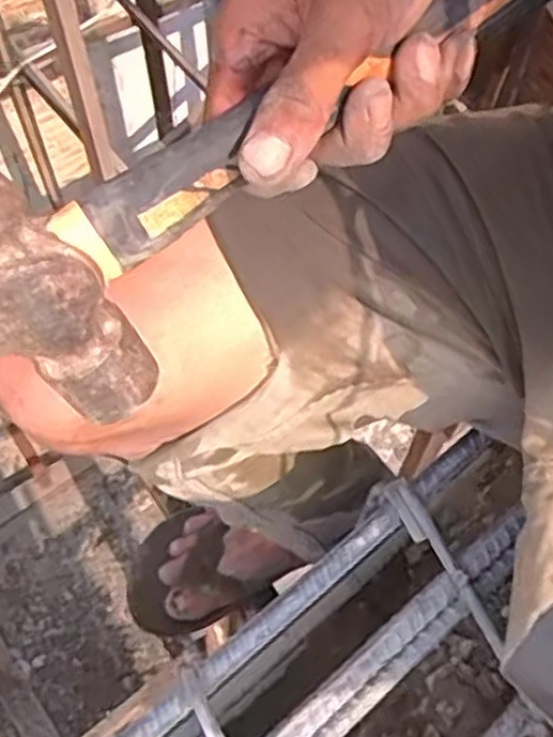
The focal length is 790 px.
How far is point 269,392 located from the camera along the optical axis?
1.356 feet

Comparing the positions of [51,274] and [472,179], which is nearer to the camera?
[51,274]

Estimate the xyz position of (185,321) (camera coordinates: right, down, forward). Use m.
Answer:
(-0.044, -0.024, 0.386)

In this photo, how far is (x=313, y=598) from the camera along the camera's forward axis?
452 mm

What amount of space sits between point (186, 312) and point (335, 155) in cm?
12.5

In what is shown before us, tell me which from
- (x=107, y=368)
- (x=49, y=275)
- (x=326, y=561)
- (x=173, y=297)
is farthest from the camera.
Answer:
(x=326, y=561)

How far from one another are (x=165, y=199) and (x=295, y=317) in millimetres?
131

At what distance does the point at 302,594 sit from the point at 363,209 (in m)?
0.212

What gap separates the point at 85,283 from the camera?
280 millimetres

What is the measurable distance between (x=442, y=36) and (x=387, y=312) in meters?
0.147

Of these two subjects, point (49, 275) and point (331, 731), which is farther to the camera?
point (331, 731)

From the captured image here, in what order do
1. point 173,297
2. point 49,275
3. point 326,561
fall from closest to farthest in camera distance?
point 49,275, point 173,297, point 326,561

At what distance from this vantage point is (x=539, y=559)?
357 mm

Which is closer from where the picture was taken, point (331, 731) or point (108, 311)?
point (108, 311)

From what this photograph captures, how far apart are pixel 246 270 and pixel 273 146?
133 millimetres

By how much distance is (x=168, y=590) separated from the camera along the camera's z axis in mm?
793

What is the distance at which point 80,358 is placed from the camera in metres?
0.300

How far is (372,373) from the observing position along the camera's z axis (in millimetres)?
423

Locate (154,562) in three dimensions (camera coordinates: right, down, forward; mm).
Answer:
(-116, 181, 801)

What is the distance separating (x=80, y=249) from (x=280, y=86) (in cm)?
9.0

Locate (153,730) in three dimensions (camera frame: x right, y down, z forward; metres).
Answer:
(-0.059, 0.174, 0.419)

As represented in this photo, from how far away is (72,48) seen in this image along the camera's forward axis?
2.057 metres

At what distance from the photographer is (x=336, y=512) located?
651 millimetres
